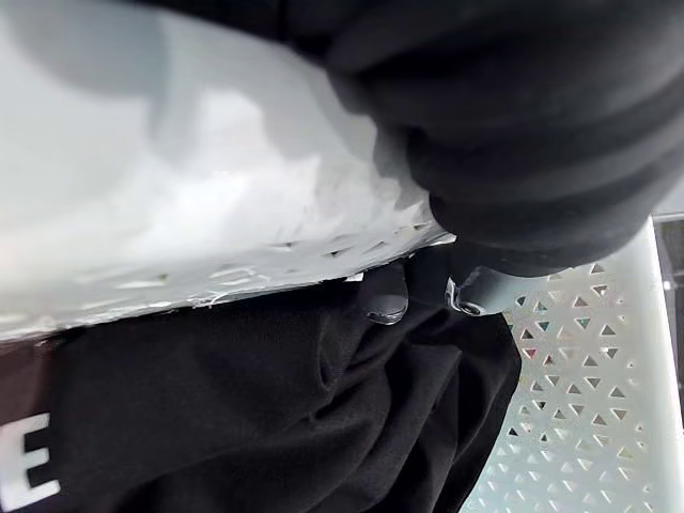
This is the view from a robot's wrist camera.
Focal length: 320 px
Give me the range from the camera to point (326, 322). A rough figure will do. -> 10 cm
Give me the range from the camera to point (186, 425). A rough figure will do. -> 8 cm
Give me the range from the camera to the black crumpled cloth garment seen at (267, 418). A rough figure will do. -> 9 cm
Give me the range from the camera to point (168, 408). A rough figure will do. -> 8 cm
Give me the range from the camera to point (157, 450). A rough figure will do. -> 8 cm
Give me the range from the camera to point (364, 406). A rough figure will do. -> 11 cm
